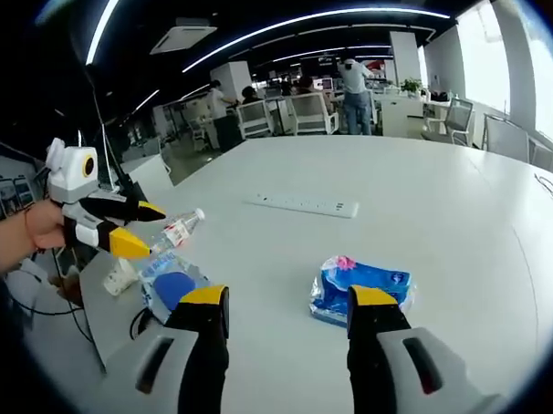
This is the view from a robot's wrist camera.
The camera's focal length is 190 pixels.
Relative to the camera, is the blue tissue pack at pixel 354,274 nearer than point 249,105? yes
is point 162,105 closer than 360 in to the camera yes
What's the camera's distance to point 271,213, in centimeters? The range from the camera to point 271,213 is 45 cm.
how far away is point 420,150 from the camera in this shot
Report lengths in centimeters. From the lens, point 420,150 is about 57 cm away.
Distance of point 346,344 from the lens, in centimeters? Along the camera's viewing axis, point 346,344 is 19 cm out.
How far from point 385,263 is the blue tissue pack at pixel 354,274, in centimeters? As the crow flies, the blue tissue pack at pixel 354,274 to point 385,263 is 6 cm.
